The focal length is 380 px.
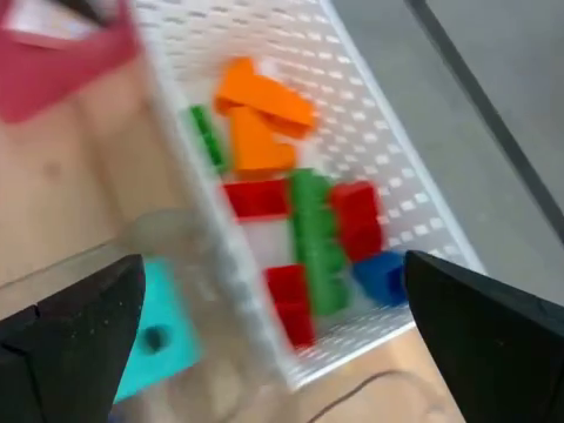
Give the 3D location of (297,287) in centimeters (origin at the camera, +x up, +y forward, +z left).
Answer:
(-6.1, 31.2, -1.2)

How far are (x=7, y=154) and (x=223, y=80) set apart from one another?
0.695 ft

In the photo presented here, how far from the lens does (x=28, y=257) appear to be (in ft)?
1.013

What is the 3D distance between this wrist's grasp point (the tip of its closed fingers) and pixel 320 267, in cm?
21.7

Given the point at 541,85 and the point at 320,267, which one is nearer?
the point at 320,267

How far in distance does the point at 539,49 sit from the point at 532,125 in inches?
14.83

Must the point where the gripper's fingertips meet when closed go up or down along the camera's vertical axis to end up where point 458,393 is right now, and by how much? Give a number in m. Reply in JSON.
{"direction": "down", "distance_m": 0.023}

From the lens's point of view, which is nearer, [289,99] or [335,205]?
[335,205]

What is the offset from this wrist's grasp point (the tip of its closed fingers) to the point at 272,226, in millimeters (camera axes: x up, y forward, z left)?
(5, 246, 11)

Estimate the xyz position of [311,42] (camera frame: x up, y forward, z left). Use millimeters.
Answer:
(145, 331, -25)

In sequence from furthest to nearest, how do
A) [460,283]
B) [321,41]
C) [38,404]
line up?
[321,41], [460,283], [38,404]

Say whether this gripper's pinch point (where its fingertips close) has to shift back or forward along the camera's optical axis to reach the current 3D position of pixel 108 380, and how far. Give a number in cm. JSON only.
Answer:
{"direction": "back", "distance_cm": 2.9}

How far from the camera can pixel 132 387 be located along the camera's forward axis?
0.226 meters

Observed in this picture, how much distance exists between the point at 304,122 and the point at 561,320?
0.309 meters

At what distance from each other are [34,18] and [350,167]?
337 millimetres

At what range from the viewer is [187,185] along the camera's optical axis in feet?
1.157

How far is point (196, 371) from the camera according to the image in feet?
1.027

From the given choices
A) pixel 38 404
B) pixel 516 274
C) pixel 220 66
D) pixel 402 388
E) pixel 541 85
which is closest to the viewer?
pixel 38 404

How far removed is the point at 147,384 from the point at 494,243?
1.369 meters

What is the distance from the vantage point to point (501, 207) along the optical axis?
1.389 metres

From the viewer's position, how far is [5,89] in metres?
0.340

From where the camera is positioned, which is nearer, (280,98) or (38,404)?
(38,404)

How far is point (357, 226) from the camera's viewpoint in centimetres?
32.9

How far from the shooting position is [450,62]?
5.049 ft

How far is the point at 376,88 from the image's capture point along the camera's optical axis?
285 mm

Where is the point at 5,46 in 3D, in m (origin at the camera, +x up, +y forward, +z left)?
(0.166, 0.357, 0.278)
